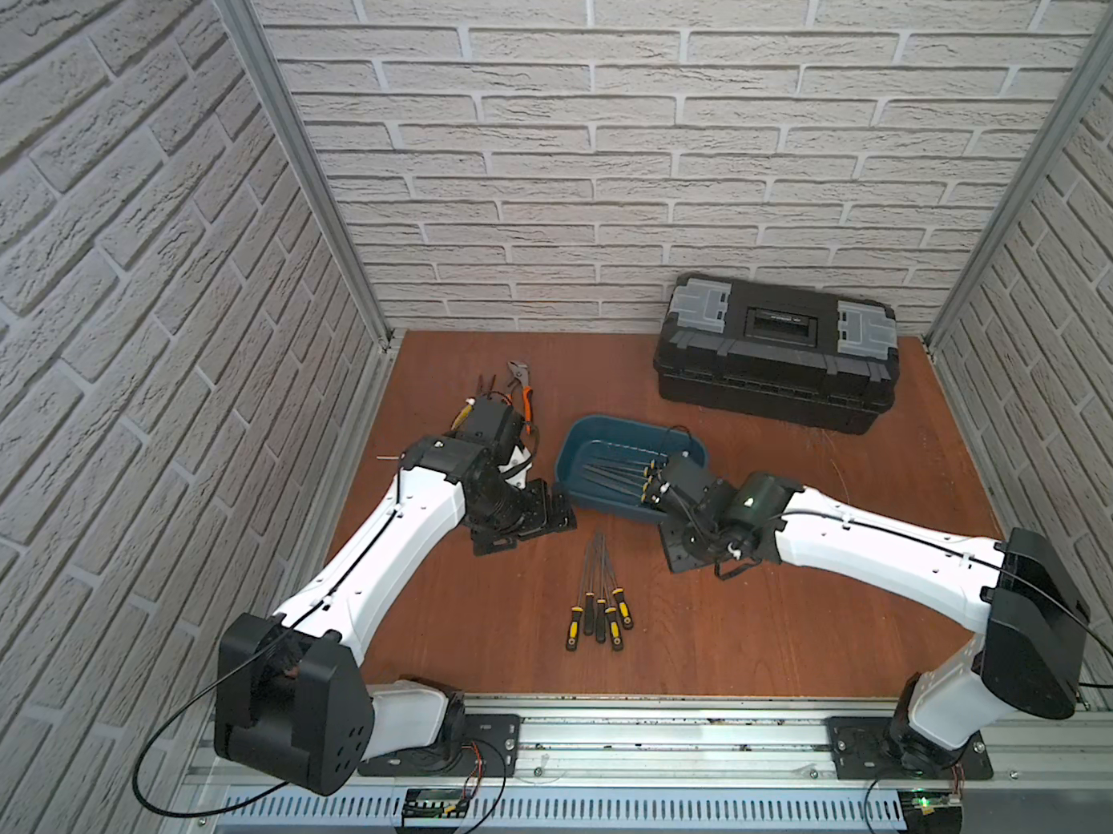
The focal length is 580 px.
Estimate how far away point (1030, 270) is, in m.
0.988
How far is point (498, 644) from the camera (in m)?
0.842
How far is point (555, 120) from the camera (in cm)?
91.6
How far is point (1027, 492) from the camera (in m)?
0.987
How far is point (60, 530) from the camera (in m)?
0.558
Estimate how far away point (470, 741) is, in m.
0.753
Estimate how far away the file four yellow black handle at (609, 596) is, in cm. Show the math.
True span ≈ 16.2 cm
Endpoints: (600, 542), (618, 649)
Apparent span = √((618 - 600)² + (649 - 542)²) = 109 px
Distance from the camera = focal length · true span / apparent span = 580 · 16.2 / 109 = 86.2 cm
